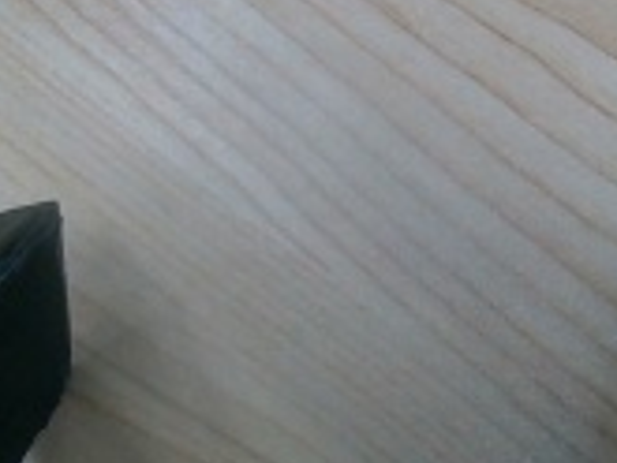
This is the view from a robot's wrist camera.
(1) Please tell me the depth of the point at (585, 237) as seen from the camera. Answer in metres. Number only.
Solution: 0.116
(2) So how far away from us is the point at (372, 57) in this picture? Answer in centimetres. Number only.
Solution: 13.0
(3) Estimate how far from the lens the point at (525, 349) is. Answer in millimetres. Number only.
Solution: 109
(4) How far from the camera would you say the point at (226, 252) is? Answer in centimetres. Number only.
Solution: 11.6
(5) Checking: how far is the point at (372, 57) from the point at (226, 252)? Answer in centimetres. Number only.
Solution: 4.0
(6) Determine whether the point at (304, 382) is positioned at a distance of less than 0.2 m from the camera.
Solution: yes
